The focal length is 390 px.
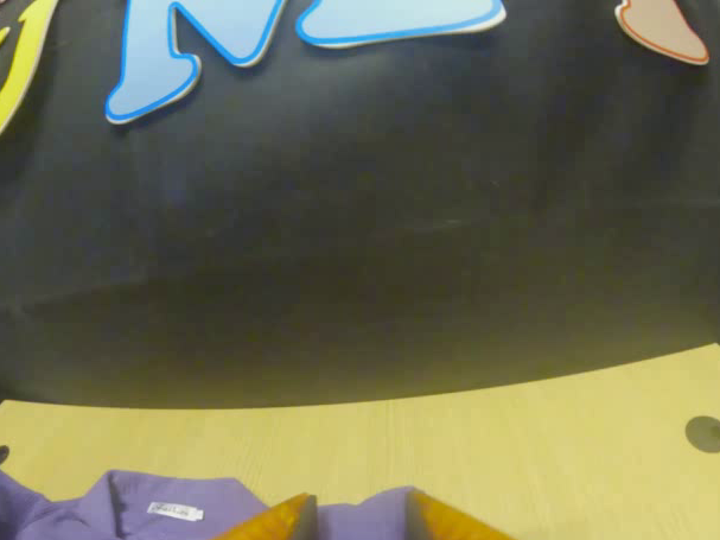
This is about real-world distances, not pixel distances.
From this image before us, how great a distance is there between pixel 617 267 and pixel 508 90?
0.20 meters

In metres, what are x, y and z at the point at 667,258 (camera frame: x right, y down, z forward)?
(0.298, -0.028, 0.282)

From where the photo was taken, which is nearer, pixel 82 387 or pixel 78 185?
pixel 78 185

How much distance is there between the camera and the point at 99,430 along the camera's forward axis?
34.0cm

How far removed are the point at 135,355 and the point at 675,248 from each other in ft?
1.92

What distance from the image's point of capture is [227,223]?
0.30 m

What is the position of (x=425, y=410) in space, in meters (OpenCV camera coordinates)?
(0.061, 0.146, 0.325)

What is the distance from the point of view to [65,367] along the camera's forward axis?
386mm

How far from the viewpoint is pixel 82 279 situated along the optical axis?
0.34m

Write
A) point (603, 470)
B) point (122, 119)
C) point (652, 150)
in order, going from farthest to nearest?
point (122, 119)
point (652, 150)
point (603, 470)

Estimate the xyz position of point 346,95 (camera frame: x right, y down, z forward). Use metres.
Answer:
(-0.009, -0.150, 0.258)

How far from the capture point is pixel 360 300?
1.040 ft

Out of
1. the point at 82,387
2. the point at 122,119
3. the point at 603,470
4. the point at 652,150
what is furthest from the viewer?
the point at 82,387

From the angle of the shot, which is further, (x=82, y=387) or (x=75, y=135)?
(x=82, y=387)

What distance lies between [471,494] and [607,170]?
313mm

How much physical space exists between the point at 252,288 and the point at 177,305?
0.09 metres

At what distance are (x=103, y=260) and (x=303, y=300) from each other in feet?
0.72

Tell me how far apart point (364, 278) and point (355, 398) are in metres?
0.14

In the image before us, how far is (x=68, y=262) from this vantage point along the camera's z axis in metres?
0.33

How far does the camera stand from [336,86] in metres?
0.26

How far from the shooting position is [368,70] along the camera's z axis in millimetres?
248

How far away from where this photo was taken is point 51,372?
1.291 ft
